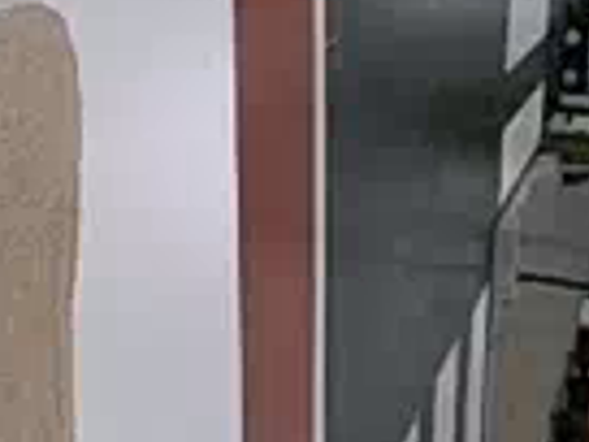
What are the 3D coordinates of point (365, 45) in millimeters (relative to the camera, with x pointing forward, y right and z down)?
(3737, 261, -683)

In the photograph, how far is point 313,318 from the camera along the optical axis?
11.546ft

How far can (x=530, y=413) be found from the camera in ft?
30.79

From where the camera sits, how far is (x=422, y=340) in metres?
5.14

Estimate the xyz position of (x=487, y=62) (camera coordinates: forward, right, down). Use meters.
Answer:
(6.038, 1.138, -0.974)

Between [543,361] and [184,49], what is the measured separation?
9.87m

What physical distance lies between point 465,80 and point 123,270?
5.21 m

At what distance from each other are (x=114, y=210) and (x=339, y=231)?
3306 mm

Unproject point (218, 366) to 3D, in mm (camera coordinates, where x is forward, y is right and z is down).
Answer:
(523, -43, 80)

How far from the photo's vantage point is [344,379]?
3.98m

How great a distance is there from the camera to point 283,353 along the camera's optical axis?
3.28m

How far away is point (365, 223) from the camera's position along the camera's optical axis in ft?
13.14

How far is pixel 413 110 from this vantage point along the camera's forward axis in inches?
176.74

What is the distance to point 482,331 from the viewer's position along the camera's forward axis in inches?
267.73

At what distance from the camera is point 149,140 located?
423mm
